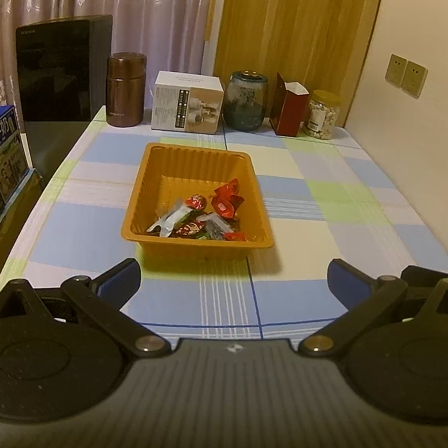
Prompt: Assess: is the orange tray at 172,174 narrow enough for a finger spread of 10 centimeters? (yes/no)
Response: No.

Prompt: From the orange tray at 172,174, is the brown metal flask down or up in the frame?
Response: Up.

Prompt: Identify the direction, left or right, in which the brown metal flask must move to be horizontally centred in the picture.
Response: Right.

